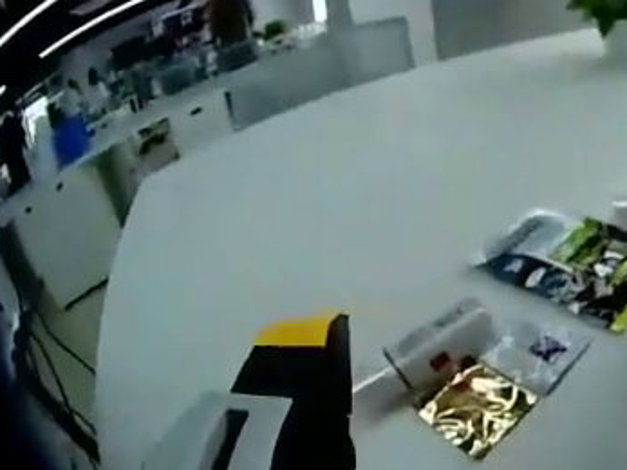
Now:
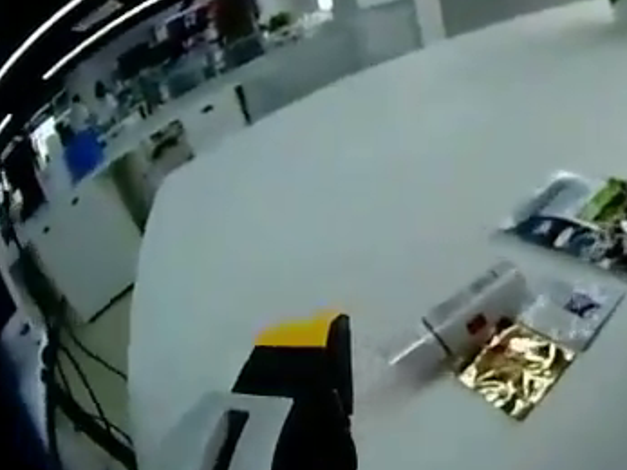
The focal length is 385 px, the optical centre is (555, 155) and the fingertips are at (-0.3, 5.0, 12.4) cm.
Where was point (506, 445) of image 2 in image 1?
out of view
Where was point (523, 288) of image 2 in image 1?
[488, 327]
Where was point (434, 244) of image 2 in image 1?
[404, 274]
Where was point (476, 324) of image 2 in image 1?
[439, 361]
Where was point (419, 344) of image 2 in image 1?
[378, 376]
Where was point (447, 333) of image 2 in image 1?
[408, 367]
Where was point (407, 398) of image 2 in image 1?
[364, 430]
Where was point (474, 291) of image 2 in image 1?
[437, 328]
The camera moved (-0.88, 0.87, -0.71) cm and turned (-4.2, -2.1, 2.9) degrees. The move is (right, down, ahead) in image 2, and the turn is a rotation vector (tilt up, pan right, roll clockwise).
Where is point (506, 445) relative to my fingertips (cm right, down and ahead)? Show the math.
Same point in image 1: out of view, so can't triangulate
Estimated depth ~ 18.0 cm
Right of the camera ~ -2.9 cm
Down from the camera ~ 17.3 cm
Offset = (right, down, depth) - fingertips = (-2.9, 17.3, 18.0) - (-0.3, 5.0, 12.4) = (-2.6, 12.3, 5.6) cm
Between the fingers? no
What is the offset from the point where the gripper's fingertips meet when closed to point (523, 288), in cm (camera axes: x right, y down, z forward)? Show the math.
Same point in image 1: (488, 327)
Lens distortion: too large to triangulate
Estimated depth ~ 28.0 cm
Right of the camera ~ -2.5 cm
Down from the camera ~ 10.1 cm
Offset = (right, down, depth) - fingertips = (-2.5, 10.1, 28.0) - (-0.3, 5.0, 12.4) = (-2.2, 5.1, 15.6) cm
Between the fingers? no
